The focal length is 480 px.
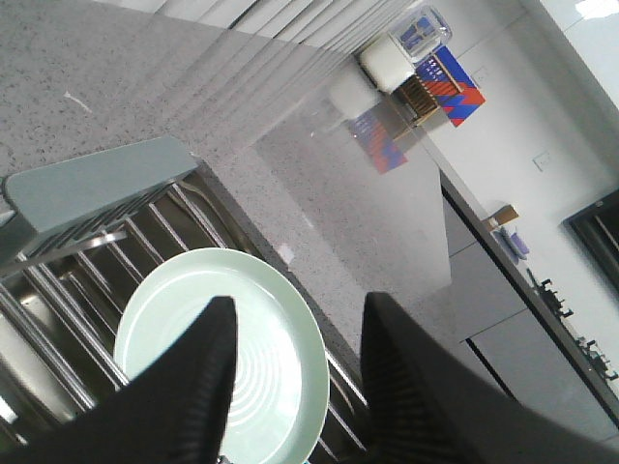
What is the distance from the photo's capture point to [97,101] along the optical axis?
15.19 inches

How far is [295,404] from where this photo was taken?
15.88 inches

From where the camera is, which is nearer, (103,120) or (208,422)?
(208,422)

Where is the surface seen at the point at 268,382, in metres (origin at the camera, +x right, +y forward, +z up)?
(-0.023, 0.407, -0.144)

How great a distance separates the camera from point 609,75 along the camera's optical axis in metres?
1.95

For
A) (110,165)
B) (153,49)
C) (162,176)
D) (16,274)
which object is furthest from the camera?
(153,49)

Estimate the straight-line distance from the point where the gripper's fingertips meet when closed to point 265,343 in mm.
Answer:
314

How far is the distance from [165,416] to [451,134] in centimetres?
256.3

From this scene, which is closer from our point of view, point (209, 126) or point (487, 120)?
point (209, 126)

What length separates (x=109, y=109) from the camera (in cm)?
39.4

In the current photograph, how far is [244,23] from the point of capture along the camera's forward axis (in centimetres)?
79.3

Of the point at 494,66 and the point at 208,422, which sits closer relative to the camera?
the point at 208,422

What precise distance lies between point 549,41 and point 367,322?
2.50 metres

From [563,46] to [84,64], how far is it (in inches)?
87.01

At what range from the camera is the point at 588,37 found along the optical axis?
1.93 m

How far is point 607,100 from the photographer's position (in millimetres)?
2029

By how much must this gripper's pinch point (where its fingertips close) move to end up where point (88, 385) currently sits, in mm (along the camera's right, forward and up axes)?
(-122, 163, -71)

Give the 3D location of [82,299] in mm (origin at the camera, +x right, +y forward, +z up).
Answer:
(-147, 332, -60)

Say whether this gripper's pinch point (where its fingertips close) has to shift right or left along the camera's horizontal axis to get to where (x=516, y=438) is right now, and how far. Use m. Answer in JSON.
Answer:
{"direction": "right", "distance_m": 0.028}

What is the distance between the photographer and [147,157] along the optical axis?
15.42 inches

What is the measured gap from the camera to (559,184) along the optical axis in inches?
94.51

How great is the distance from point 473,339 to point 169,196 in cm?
212.9

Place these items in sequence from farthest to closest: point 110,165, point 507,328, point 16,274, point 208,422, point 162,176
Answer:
point 507,328 > point 162,176 > point 110,165 > point 16,274 > point 208,422

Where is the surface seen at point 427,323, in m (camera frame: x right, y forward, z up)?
(0.196, 0.711, -0.165)

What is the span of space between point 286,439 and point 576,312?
264.9 centimetres

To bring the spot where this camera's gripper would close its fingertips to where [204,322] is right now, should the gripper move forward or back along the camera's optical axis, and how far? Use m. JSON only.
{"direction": "back", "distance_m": 0.021}

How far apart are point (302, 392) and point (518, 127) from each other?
2318 mm
